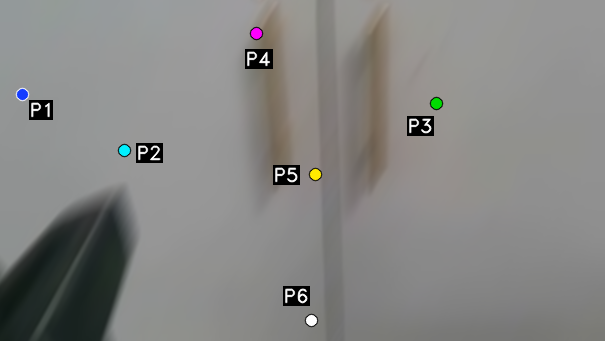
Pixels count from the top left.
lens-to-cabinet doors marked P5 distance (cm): 63.0
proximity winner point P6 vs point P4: point P4
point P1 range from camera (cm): 60.9
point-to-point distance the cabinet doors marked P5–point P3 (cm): 12.5
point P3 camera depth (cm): 57.7
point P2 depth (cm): 63.3
